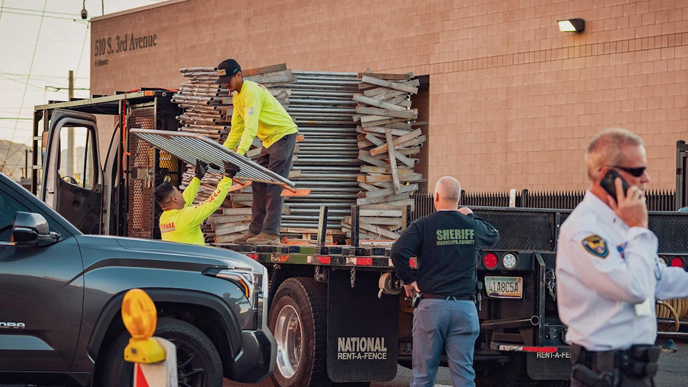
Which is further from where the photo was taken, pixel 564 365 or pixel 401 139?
pixel 401 139

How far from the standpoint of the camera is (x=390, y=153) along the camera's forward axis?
1389 cm

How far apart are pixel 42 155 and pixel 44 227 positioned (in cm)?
753

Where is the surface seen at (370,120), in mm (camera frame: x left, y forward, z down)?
(-351, 13672, -987)

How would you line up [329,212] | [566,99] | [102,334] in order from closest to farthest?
[102,334] → [329,212] → [566,99]

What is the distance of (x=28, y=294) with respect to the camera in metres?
6.72

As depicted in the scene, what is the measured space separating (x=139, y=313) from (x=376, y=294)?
180 inches

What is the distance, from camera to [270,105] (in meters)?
10.6

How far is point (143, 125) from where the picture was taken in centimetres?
1336

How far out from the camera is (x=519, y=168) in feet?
75.5

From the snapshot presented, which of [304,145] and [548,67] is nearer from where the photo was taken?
[304,145]

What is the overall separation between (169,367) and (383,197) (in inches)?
368

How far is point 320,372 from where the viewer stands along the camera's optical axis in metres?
9.10

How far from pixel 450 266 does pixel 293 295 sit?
2.50 metres

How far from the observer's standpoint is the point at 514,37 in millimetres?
23156

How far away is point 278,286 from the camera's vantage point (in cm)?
1020

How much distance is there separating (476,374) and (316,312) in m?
1.70

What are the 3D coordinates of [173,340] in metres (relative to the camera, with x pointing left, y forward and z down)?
(1.19, 7.10, 1.03)

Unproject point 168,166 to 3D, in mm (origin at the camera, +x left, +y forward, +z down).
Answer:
(2276, 13172, -347)

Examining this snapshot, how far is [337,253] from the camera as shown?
907cm

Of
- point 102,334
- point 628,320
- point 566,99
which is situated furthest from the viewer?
point 566,99

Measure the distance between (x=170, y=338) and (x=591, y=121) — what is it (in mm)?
16298
